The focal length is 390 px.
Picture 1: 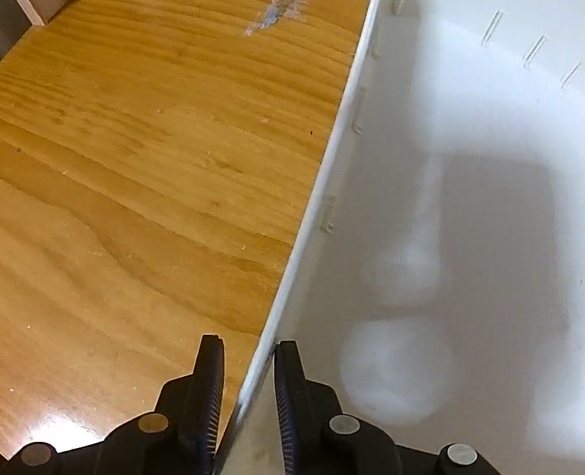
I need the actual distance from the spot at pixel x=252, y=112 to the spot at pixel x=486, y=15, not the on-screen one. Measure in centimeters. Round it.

16

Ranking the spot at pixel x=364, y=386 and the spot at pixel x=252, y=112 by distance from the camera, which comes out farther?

spot at pixel x=252, y=112

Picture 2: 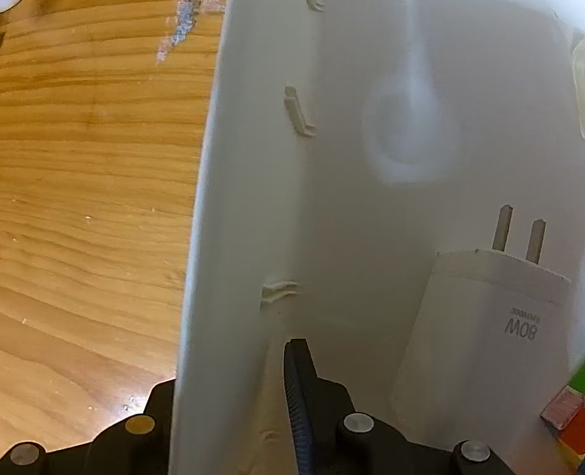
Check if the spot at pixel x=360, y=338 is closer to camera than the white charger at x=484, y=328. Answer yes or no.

No.

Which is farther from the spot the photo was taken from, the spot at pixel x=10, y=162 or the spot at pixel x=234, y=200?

spot at pixel x=10, y=162

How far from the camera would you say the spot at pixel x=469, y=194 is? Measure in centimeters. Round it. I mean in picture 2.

15

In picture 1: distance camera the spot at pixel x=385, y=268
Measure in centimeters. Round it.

16

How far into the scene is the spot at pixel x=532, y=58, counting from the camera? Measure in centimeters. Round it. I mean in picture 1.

19

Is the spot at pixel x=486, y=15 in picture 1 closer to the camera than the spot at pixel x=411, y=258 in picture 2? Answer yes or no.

No.

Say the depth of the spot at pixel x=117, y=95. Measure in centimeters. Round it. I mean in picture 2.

16

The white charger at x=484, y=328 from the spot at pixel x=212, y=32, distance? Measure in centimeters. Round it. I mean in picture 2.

16

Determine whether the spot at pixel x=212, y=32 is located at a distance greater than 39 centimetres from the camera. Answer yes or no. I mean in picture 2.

No.

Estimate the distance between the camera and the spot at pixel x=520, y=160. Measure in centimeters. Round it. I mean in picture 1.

17

